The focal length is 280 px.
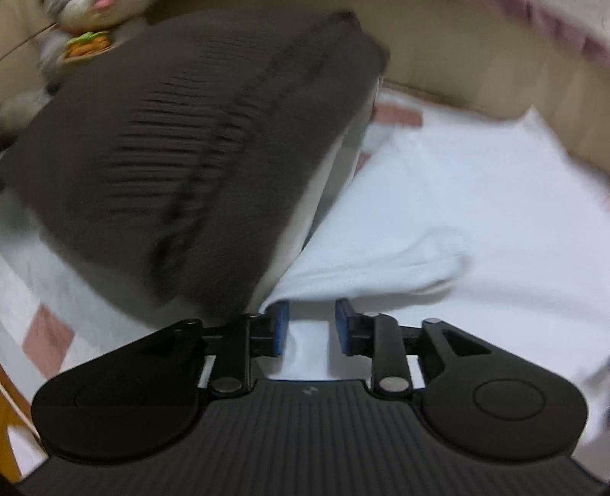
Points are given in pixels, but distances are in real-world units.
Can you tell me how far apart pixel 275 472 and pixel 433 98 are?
19.06 inches

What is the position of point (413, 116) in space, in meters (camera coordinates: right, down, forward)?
(0.156, -0.179, 0.375)

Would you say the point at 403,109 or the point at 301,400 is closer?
the point at 301,400

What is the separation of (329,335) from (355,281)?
4.6 centimetres

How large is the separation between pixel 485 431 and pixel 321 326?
6.72 inches

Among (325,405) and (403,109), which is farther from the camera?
(403,109)

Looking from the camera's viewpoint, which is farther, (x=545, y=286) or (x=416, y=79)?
(x=416, y=79)

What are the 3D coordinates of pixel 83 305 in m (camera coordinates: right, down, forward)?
(-0.208, 0.062, 0.199)

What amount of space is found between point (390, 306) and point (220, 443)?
18.7cm

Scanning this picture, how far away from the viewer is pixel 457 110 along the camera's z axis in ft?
1.26

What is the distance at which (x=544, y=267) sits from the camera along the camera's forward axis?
0.24m

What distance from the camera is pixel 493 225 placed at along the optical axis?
0.877ft

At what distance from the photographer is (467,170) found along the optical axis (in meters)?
0.32

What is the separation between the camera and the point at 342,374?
0.604 feet

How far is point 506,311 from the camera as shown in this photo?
0.21m

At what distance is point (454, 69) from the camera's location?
13.11 inches

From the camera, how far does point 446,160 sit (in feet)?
1.06
